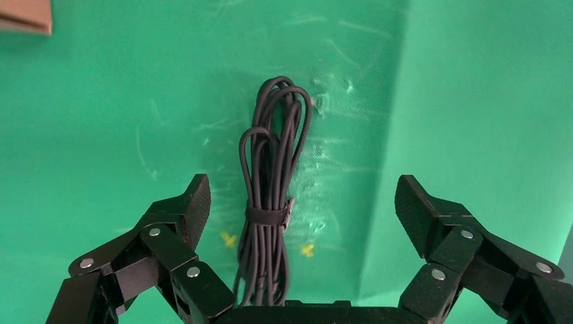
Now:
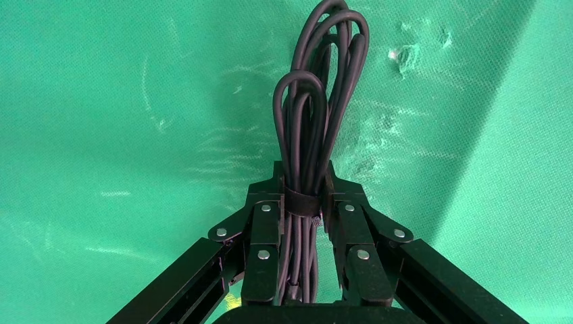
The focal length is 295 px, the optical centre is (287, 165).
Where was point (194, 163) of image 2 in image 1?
hidden
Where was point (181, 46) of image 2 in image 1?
[161, 117]
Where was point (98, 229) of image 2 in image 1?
hidden
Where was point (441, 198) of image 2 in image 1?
[369, 200]
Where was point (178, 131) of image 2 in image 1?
[166, 177]
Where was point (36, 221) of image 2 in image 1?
[68, 259]
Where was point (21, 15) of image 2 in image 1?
[48, 111]
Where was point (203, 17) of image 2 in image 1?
[174, 95]
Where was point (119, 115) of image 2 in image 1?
[122, 171]
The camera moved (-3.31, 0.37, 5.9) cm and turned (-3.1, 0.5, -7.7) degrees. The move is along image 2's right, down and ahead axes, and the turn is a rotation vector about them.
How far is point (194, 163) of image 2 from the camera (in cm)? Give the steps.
Same point in image 1: hidden, so can't triangulate
Estimated depth: about 17.5 cm
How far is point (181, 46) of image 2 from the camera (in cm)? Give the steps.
Same point in image 1: (161, 117)
Lens distortion: small
Without the rotation = (161, 117) rotated by (3.1, -0.5, 7.7) degrees = (165, 83)
Parallax in y = 83 - 46 = 37 px
Pixels from centre = 83 - 165 = -82 px
Depth = (focal length * move down - pixels from centre * move ahead) / parallax = (295 * 0.37 - (-82) * 5.9) / 37 = (109.15 - (-483.8)) / 37 = 592.95 / 37 = 16.0 cm
